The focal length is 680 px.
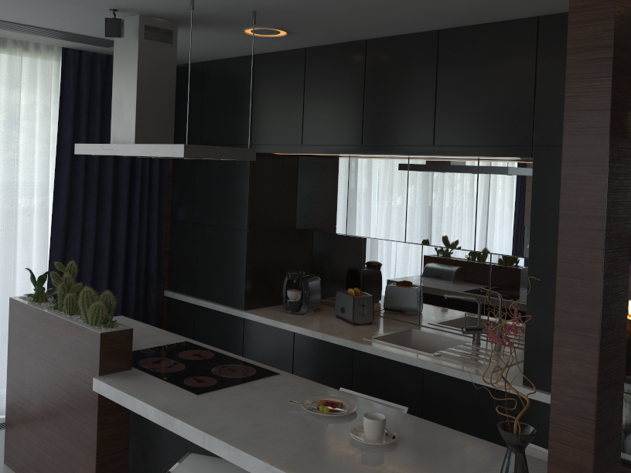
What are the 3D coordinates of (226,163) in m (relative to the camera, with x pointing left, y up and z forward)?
(0.64, 0.53, 4.89)

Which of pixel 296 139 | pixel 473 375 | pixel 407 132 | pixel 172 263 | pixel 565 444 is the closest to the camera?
pixel 565 444

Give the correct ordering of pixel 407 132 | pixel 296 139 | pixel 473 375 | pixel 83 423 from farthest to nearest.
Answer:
pixel 296 139 > pixel 407 132 > pixel 473 375 > pixel 83 423

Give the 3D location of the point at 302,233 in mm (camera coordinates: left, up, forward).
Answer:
(97, 28, 5171)

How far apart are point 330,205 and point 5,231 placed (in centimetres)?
223

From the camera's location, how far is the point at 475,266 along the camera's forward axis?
170 inches

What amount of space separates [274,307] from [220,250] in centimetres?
57

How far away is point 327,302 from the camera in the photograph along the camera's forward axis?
519cm

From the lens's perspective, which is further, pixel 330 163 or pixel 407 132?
pixel 330 163

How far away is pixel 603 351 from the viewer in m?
1.66

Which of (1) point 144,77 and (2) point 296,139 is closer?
(1) point 144,77

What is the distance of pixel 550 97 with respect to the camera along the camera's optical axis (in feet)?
10.6

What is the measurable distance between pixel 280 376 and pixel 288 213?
1.87 m

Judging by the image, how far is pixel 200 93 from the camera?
5065 millimetres

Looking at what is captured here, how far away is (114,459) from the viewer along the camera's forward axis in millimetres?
3334

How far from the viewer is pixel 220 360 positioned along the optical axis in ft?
11.7

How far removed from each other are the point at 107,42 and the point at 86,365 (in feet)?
7.08

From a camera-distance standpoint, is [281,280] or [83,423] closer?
[83,423]

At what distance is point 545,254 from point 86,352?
2.24 m

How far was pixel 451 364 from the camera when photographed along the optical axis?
374 cm

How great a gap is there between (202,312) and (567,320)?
376 cm

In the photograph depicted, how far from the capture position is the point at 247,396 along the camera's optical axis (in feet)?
10.1

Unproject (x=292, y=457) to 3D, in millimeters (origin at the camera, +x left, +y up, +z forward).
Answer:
(81, -769, 2455)
